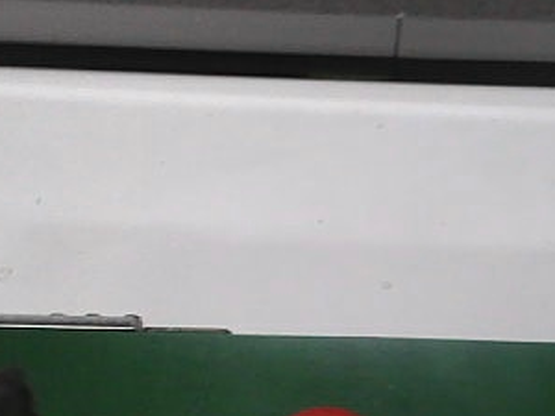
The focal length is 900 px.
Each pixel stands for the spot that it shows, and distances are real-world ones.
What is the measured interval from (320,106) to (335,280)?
3.93 inches

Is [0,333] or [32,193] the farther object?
[32,193]

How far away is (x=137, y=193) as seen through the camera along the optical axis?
44.6 cm

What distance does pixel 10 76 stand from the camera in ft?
1.58

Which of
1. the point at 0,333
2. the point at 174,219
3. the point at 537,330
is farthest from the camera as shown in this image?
the point at 174,219

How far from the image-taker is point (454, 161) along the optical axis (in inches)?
17.71

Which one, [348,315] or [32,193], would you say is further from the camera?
[32,193]

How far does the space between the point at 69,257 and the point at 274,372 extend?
0.14m

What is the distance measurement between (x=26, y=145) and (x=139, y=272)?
0.09 meters

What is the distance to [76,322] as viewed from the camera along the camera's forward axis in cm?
35.3

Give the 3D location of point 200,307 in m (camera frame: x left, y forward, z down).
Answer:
(0.034, 0.414, 0.045)

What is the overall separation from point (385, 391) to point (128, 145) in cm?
20.1

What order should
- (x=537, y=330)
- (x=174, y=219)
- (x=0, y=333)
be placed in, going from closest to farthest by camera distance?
(x=0, y=333)
(x=537, y=330)
(x=174, y=219)

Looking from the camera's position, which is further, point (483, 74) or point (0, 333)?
point (483, 74)

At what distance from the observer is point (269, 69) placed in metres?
0.48

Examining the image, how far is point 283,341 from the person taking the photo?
1.102 ft

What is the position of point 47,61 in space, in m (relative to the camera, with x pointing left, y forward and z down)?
(0.119, 0.489, -0.076)

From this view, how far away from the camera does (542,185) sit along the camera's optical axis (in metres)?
0.44

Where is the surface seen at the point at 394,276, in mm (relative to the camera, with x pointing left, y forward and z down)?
(-55, 418, 32)

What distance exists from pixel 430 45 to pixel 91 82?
174mm

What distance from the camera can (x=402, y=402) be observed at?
1.056 feet

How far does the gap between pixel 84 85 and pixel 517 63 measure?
0.22m

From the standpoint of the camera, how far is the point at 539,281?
41.4 cm
